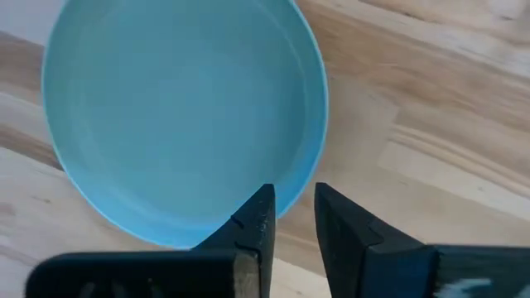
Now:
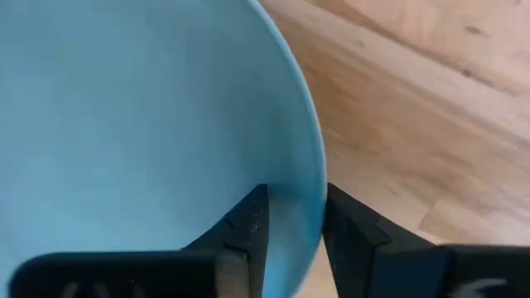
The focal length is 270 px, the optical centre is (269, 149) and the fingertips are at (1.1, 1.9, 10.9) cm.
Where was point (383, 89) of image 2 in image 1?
[357, 31]
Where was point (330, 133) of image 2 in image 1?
[329, 65]
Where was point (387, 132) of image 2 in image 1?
[364, 59]
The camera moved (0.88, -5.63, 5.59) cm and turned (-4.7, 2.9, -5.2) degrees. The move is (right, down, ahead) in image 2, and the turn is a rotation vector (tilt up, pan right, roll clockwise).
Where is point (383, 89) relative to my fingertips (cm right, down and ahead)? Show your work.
Same point in image 1: (357, 31)
Lens distortion: small
With the camera's turn undone = (357, 31) rotated by (4.7, -2.9, 5.2) degrees = (357, 14)
Disparity in y = 14 - 89 = -75 px
Pixels from centre = 14 - 149 = -135 px
Depth = (focal length · move down - pixels from centre · move ahead) / disparity = (270 · (-5.63) - (-135) · 5.59) / (-75) = (-1520.1 - (-754.65)) / (-75) = -765.45 / (-75) = 10.2 cm
Right of the camera = (x - centre x) · depth / focal length = (383 - 269) · 10.2 / 270 = 4.3 cm
Down from the camera = (y - centre y) · depth / focal length = (89 - 149) · 10.2 / 270 = -2.3 cm
Offset = (right, down, depth) - fingertips = (4.3, -2.3, 10.2) - (1.1, 1.9, 10.9) = (3.2, -4.2, -0.7) cm
Between the fingers? no
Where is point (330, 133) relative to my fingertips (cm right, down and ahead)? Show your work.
Same point in image 1: (329, 65)
Lens distortion: small
With the camera's turn undone = (329, 65) rotated by (4.7, -2.9, 5.2) degrees = (325, 46)
Disparity in y = 46 - 133 = -87 px
Pixels from centre = 46 - 149 = -103 px
Depth = (focal length · move down - pixels from centre · move ahead) / disparity = (270 · (-5.63) - (-103) · 5.59) / (-87) = (-1520.1 - (-575.77)) / (-87) = -944.33 / (-87) = 10.9 cm
Right of the camera = (x - centre x) · depth / focal length = (330 - 269) · 10.9 / 270 = 2.5 cm
Down from the camera = (y - centre y) · depth / focal length = (133 - 149) · 10.9 / 270 = -0.6 cm
Offset = (right, down, depth) - fingertips = (2.5, -0.6, 10.9) - (1.1, 1.9, 10.9) = (1.4, -2.5, 0.0) cm
Between the fingers? no
